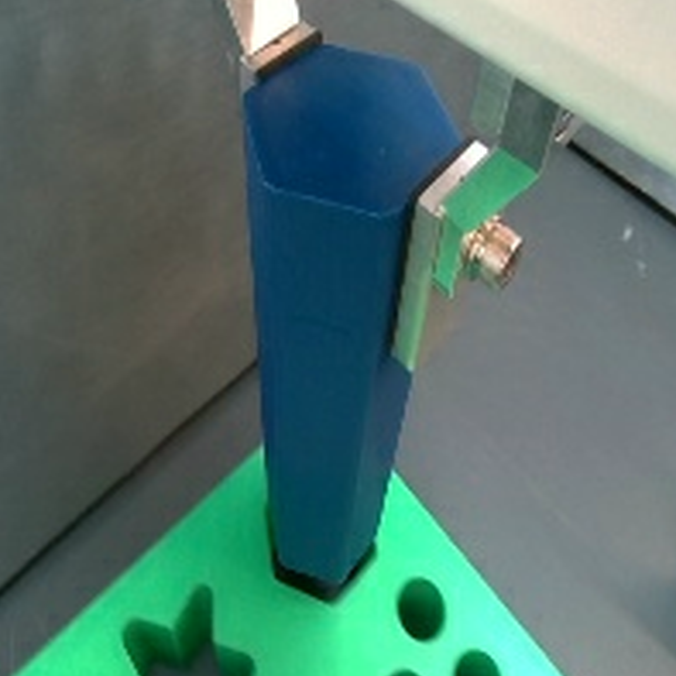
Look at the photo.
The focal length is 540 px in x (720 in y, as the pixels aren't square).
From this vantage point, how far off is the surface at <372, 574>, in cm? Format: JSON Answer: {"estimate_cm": 24}
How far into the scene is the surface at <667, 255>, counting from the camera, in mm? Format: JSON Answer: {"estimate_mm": 449}
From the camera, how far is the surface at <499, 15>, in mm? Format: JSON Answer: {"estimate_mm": 75}
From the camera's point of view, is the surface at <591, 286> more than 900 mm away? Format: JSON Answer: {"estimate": false}
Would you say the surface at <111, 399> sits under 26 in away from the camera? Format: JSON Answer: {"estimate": true}
